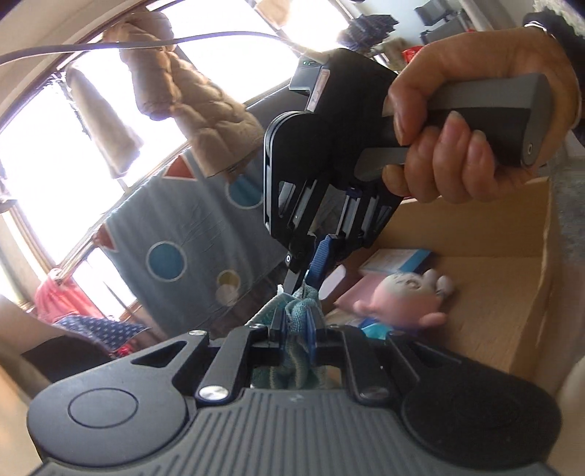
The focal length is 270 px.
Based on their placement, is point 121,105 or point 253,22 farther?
point 253,22

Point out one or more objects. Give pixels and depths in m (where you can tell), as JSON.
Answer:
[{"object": "plush toy", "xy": [406, 296], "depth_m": 0.310}, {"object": "teal woven cloth", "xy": [298, 319]}]

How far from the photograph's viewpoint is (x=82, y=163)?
126.7 cm

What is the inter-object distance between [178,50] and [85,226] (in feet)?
4.096

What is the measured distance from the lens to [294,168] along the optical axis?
0.168 m

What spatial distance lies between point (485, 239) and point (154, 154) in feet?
5.319

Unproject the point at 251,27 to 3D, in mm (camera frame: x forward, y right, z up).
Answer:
(1423, -323, 1543)

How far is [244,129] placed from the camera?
39.79 inches

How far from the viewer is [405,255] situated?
0.451m

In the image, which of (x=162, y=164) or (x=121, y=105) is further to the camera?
(x=162, y=164)

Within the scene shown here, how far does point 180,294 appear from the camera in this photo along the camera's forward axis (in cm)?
131.7

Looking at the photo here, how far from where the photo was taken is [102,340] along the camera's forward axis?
0.688 meters

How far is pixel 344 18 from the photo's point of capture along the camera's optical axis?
61.73 inches

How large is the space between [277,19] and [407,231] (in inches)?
72.07

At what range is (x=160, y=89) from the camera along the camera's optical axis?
670 millimetres

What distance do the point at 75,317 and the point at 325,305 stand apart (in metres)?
0.839

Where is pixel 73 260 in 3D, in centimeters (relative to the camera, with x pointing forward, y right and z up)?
(115.9, -126.4, -6.5)
